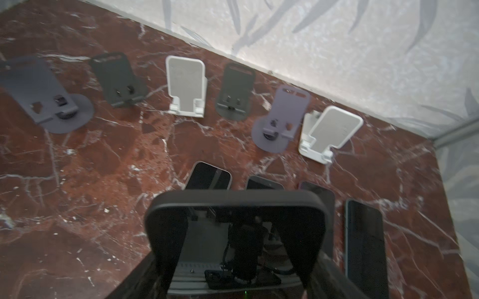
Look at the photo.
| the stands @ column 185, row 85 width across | 7.2 centimeters. |
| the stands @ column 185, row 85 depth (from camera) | 31.6 centimeters. |
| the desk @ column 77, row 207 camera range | 25.9 centimeters. |
